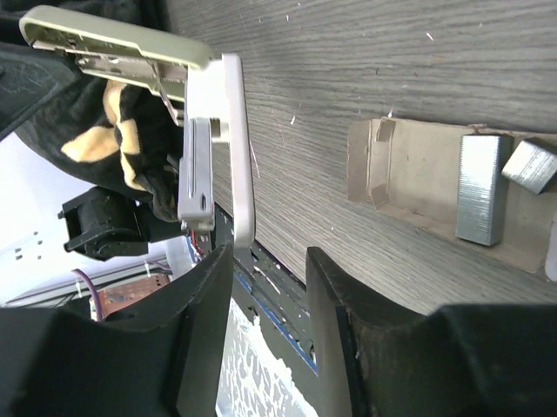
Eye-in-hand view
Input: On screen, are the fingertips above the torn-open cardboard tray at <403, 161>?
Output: no
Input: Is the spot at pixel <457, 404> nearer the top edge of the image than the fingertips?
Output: no
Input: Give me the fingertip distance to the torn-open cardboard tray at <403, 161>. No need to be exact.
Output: 7 centimeters
